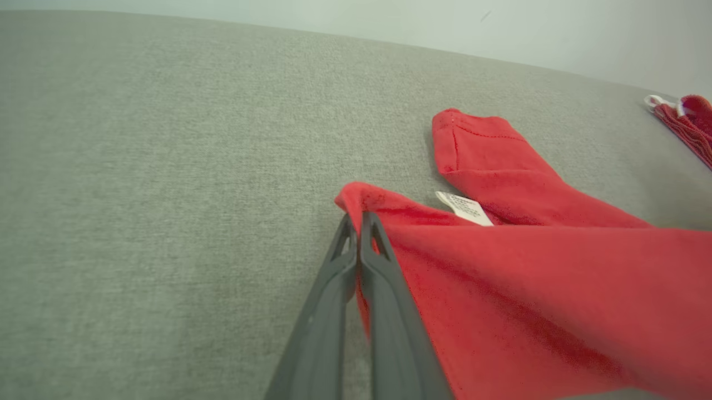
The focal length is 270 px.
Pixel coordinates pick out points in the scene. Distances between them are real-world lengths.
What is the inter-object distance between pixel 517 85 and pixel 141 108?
0.31m

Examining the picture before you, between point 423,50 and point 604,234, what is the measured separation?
234mm

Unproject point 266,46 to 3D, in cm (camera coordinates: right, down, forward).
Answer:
(-7.0, -11.7, 21.7)

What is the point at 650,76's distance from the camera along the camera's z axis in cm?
55.3

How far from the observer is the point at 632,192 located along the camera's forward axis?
0.19 meters

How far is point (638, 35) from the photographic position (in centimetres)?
47.1

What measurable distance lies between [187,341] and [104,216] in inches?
2.59

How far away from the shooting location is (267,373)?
0.09 metres

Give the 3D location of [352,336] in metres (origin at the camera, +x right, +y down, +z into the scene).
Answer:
(-0.001, 0.056, 0.105)

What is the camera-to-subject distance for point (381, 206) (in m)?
0.12

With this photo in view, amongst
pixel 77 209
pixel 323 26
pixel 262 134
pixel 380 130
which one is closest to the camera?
pixel 77 209

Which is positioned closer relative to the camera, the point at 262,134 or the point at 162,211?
the point at 162,211

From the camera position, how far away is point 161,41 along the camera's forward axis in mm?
197

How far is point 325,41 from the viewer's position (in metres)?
0.25

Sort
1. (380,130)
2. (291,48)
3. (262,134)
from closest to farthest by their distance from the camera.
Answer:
(262,134)
(380,130)
(291,48)

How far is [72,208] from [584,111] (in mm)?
387

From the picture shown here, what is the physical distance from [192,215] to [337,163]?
0.07 metres

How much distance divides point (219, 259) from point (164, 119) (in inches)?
3.60

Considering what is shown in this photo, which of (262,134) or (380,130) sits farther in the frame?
(380,130)

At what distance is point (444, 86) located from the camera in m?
0.23

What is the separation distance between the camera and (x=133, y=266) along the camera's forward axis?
0.10 m

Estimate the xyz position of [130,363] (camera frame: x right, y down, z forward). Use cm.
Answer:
(-7.5, 5.8, 8.8)

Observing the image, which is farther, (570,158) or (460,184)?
(570,158)
